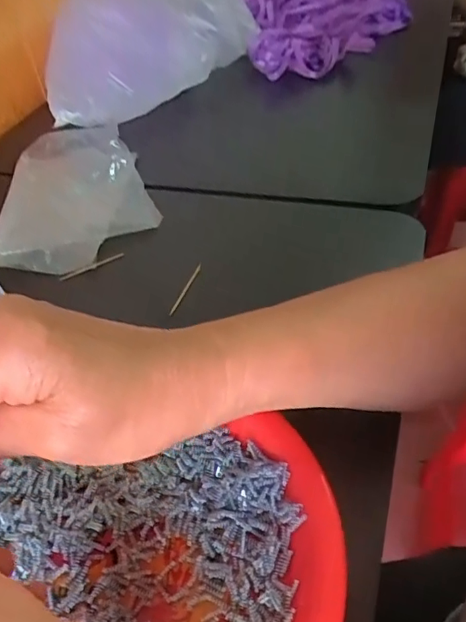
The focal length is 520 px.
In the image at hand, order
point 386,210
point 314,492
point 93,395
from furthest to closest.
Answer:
1. point 386,210
2. point 314,492
3. point 93,395

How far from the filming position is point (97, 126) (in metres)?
0.598

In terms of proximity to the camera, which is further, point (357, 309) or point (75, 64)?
point (75, 64)

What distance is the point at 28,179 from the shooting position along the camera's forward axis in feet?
1.637

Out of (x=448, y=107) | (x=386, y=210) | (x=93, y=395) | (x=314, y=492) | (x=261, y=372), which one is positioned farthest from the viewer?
(x=448, y=107)

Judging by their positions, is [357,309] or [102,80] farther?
[102,80]

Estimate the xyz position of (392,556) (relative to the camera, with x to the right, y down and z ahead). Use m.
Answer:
(0.343, 0.525, 1.062)

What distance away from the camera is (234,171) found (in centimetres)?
72.2

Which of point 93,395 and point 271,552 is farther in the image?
point 271,552

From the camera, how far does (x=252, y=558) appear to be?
0.802ft

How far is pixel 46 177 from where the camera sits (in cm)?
50.8

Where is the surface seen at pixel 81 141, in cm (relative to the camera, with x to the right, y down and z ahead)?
(-16.1, -17.7, 56.8)

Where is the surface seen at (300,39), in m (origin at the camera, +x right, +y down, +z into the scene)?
(0.087, -0.345, 0.704)

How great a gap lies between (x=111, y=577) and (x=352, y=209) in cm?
36.5

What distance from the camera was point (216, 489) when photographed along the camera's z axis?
27.0 cm

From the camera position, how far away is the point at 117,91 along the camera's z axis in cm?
59.3

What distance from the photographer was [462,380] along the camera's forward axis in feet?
0.893

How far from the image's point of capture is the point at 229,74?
66.0 cm

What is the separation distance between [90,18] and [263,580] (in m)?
0.615

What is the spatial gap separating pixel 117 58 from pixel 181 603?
0.557 meters

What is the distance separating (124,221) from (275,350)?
27.9 centimetres

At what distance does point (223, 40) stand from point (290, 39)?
104mm

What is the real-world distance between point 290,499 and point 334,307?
0.102 m
